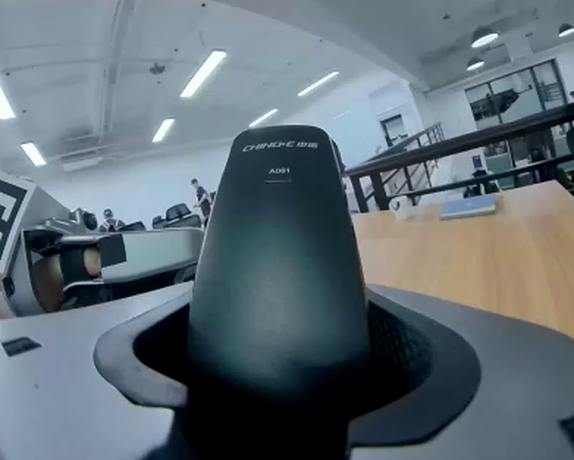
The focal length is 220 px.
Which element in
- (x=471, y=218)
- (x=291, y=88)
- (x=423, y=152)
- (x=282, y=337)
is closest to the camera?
(x=282, y=337)

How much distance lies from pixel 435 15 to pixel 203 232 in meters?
5.028

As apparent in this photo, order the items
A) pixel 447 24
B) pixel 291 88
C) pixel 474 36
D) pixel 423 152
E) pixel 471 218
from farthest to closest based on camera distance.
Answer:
pixel 291 88 > pixel 447 24 > pixel 474 36 > pixel 423 152 > pixel 471 218

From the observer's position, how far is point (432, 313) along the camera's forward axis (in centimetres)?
7.4

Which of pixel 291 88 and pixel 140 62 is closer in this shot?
pixel 140 62

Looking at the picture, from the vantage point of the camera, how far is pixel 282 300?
0.081 metres

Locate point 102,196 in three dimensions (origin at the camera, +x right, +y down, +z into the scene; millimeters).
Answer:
(-4439, -569, 4427)

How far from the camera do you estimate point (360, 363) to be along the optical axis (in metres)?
0.074

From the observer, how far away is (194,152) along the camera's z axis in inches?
225.20

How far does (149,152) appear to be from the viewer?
487.8cm

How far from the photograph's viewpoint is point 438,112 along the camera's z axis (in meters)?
4.966

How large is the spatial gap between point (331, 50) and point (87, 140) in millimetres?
5981

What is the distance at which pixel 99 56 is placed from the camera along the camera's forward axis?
1.826 m

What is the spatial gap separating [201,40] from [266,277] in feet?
13.517

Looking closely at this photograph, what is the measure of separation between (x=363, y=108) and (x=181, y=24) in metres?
4.417

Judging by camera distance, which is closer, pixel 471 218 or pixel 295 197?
pixel 295 197

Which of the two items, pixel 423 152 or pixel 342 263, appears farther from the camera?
pixel 423 152

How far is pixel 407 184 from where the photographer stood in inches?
86.92

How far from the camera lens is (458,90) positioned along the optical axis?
14.612 feet

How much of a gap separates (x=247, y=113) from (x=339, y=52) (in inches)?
120.49

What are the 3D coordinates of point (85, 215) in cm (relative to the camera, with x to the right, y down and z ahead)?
(-17.2, -0.3, 15.5)

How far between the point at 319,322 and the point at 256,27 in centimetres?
419.0

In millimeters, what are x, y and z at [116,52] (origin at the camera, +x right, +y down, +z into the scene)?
(-2373, -2227, 1916)
